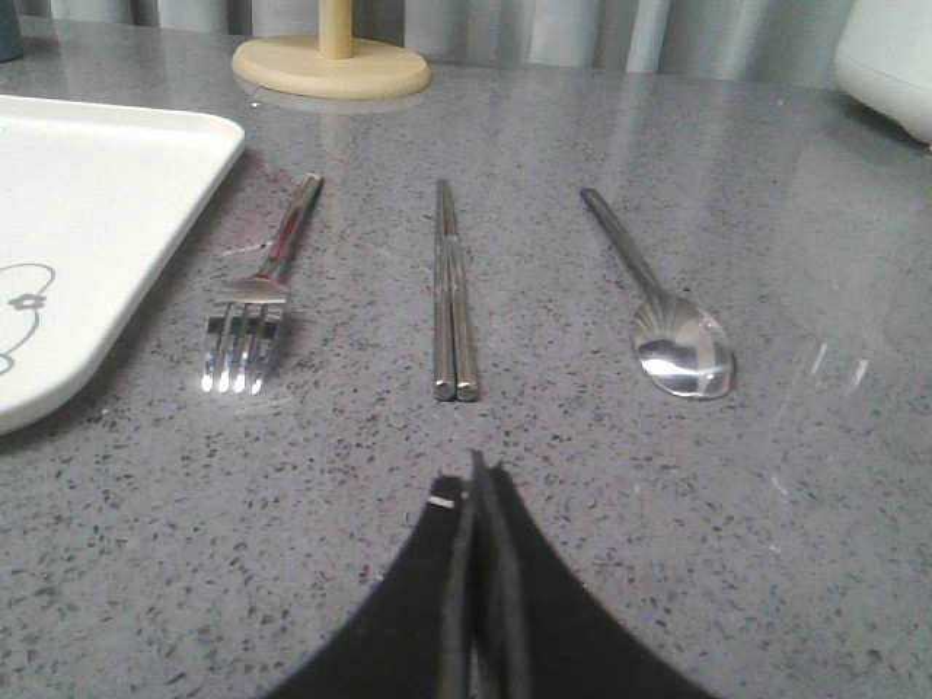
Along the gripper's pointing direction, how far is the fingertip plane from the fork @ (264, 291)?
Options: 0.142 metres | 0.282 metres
0.142 metres
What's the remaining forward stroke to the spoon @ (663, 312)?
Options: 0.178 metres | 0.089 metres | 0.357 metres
0.178 metres
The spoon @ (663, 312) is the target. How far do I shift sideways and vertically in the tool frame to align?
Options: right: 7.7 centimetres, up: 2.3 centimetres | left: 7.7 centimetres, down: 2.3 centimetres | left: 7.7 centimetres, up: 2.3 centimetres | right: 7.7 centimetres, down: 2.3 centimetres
right: 7.7 centimetres, down: 2.3 centimetres
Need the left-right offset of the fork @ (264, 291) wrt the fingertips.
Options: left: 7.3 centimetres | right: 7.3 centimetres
left: 7.3 centimetres
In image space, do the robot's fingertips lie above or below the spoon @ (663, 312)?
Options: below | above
below
